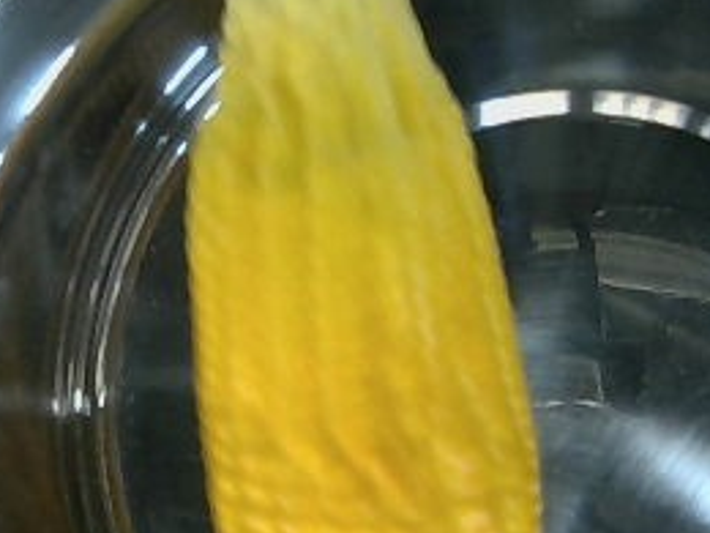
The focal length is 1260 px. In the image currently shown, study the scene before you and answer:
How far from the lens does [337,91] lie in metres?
0.157

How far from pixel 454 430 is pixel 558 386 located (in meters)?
0.113

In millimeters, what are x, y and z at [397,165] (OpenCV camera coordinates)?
(5, -12, 157)

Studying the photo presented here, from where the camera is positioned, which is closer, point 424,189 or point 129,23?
point 424,189

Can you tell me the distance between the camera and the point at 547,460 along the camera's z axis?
265 millimetres

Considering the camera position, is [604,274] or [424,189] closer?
[424,189]

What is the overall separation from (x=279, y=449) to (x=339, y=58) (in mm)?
49

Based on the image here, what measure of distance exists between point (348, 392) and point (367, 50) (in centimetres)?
4.3

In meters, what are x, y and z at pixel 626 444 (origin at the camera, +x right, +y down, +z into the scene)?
(0.054, 0.036, 0.263)

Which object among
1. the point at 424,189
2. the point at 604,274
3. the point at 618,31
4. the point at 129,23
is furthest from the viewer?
the point at 604,274

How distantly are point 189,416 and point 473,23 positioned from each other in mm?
91

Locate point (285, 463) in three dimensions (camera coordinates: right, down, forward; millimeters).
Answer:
(-9, 24, 154)

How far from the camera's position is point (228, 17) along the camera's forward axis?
0.545 ft

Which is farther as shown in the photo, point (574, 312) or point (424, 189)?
point (574, 312)

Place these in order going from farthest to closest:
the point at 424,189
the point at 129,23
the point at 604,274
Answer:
the point at 604,274 → the point at 129,23 → the point at 424,189

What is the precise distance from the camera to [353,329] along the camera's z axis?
0.154 metres

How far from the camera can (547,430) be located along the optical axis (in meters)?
0.264

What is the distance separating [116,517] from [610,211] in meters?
0.114

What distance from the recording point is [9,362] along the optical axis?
0.684 ft

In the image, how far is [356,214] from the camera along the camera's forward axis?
0.155m

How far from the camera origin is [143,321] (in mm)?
234

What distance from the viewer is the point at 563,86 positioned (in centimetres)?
24.6

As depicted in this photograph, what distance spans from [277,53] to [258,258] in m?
0.026
